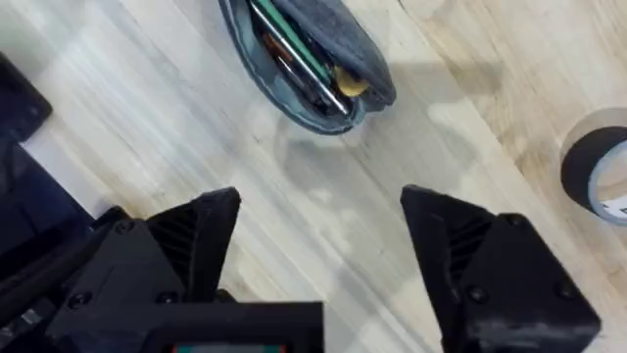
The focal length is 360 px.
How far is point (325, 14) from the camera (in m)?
0.316
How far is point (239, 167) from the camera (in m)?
0.425
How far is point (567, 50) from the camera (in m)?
0.359
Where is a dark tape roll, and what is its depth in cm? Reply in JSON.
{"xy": [598, 147], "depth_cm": 35.2}
